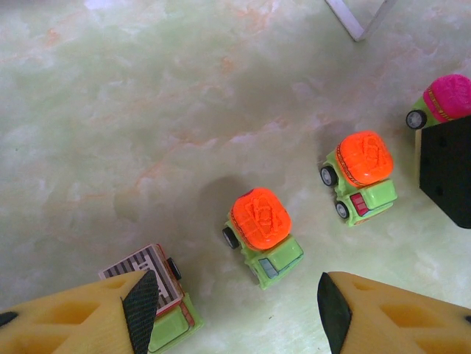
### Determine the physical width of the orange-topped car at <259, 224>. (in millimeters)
45 millimeters

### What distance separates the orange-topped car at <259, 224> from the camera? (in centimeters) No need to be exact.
14 centimeters

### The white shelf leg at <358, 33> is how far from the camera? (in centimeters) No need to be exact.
22 centimeters

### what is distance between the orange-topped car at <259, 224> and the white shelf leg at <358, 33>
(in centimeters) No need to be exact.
18 centimeters

